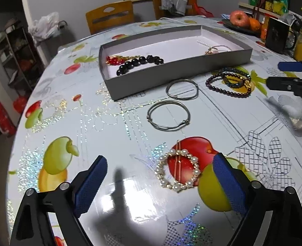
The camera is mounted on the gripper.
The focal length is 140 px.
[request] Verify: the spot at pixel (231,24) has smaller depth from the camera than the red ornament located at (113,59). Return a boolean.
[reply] False
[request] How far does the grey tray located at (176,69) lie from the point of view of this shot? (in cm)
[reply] About 19.5 centimetres
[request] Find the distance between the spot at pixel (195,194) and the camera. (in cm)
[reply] About 10.8 centimetres
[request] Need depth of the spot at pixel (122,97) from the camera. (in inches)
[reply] About 8.0 inches
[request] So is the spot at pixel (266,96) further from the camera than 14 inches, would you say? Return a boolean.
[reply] False
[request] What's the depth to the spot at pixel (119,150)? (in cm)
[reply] About 14.8 centimetres
